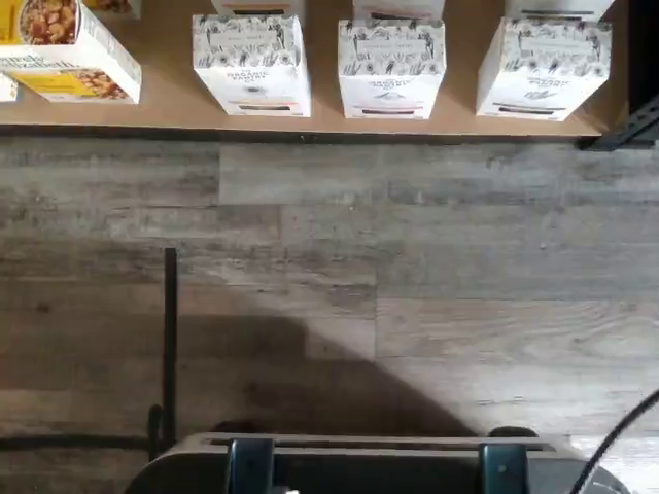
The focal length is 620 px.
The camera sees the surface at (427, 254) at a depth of 937 mm.
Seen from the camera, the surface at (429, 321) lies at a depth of 929 mm.
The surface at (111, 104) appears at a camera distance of 909 mm.
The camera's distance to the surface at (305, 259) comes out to 947 mm.
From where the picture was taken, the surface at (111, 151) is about 978 mm away.
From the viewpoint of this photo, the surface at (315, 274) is 945 mm away.
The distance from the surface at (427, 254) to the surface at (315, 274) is 173 mm.
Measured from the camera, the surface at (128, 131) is 956 mm away.
